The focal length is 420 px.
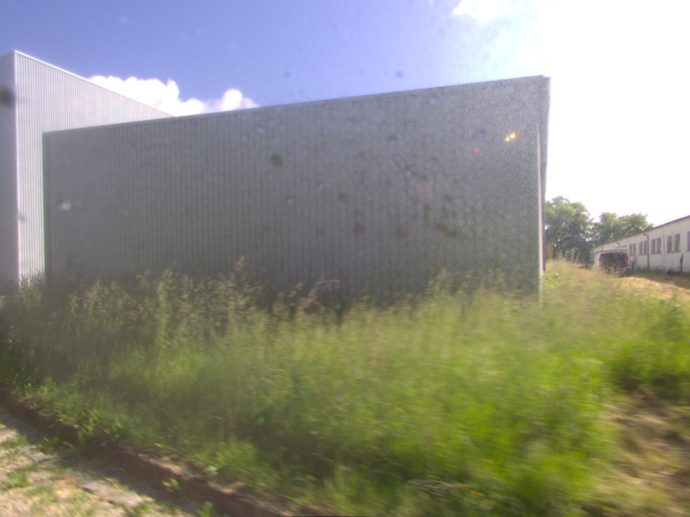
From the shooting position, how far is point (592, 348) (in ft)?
15.0

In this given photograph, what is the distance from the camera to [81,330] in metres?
5.88

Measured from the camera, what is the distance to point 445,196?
817cm

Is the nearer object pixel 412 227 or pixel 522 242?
pixel 522 242

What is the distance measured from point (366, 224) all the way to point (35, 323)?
5983 mm

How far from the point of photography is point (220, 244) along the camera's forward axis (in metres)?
10.4

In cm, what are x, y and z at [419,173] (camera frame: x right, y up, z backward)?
(145, 158, -837)

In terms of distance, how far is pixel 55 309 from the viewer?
22.5 feet

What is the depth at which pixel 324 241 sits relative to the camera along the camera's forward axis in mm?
9225

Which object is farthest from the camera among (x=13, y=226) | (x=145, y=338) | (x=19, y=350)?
(x=13, y=226)

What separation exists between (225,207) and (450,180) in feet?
17.8

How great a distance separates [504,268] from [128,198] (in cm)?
1002

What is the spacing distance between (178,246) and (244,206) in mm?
2337

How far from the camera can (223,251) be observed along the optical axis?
10355mm

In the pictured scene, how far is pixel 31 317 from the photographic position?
19.8ft

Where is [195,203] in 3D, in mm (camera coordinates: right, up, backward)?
(-3865, 1376, -10774)

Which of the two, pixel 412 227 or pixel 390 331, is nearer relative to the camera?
pixel 390 331

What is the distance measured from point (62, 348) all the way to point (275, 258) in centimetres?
507

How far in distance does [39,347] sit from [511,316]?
21.3 ft

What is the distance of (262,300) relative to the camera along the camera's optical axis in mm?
5976

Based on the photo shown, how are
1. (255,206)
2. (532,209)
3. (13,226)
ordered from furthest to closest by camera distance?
1. (13,226)
2. (255,206)
3. (532,209)

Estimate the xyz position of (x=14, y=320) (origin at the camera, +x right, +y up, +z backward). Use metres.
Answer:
(-5.45, -0.98, -6.69)
